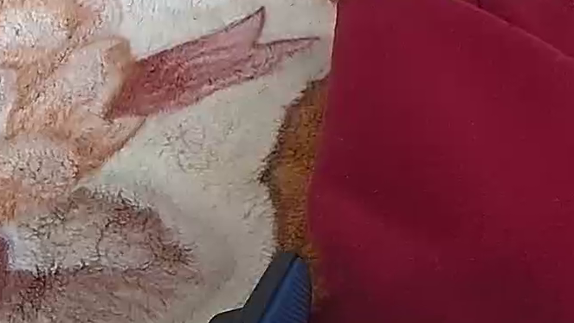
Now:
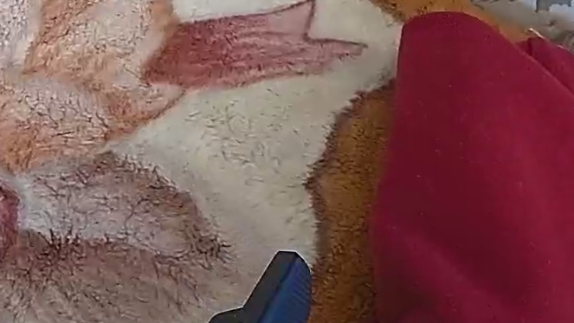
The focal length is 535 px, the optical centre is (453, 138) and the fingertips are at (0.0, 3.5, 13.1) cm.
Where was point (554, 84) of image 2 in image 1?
[511, 30]
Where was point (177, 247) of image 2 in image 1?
[143, 259]
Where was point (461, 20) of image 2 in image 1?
out of view
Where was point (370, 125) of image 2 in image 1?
[320, 110]
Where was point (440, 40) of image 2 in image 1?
[371, 13]
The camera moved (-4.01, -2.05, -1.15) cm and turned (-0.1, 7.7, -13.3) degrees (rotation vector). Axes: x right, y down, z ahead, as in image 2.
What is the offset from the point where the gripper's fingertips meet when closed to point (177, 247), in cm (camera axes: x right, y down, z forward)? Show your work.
In image 1: (143, 259)
Lens distortion: too large to triangulate
Depth by eye ~ 14.3 cm
Right of the camera ~ -8.3 cm
Down from the camera ~ 3.3 cm
From the fingertips = (right, down, depth) - fingertips = (-8.3, 3.3, 14.3) - (0.0, 3.5, 13.1) = (-8.3, -0.2, 1.2) cm
If I closed now, would that point be between the fingertips? no
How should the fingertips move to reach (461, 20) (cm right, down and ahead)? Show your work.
In image 1: out of view, so can't triangulate
Depth by eye ~ 19.7 cm
Right of the camera = (x - centre x) * depth / focal length = (461 - 453) * 19.7 / 535 = 0.3 cm
Down from the camera = (y - centre y) * depth / focal length = (20 - 138) * 19.7 / 535 = -4.3 cm
From the fingertips = (right, down, depth) - fingertips = (0.3, -4.3, 19.7) - (0.0, 3.5, 13.1) = (0.3, -7.8, 6.6) cm
If I closed now, would that point be between the fingertips? no
